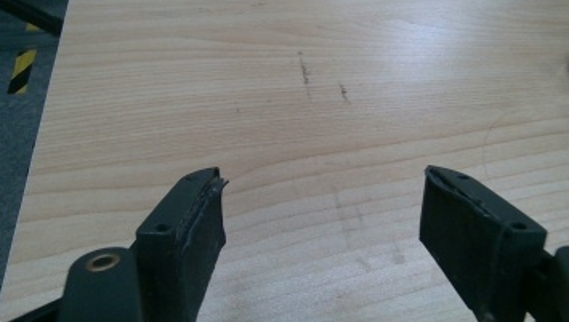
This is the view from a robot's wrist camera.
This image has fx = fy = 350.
Which one is more distant from the lens: the point at (537, 263) or the yellow-black marker seen at (23, 68)?
A) the point at (537, 263)
B) the yellow-black marker seen at (23, 68)
-> B)
How far back from the lens is the point at (177, 290)?
A) 7.0 cm
B) 3.6 cm
-> A)
Now find how far the point at (180, 257) is from the yellow-black marker seen at (23, 68).
A) 61.4 cm
B) 117.0 cm
-> B)
